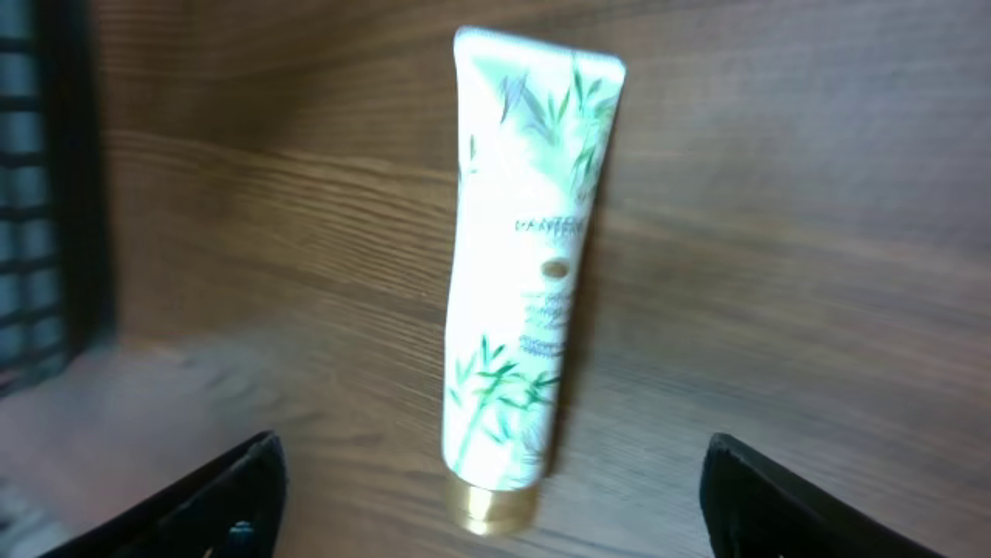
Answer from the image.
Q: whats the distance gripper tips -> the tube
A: 0.144 m
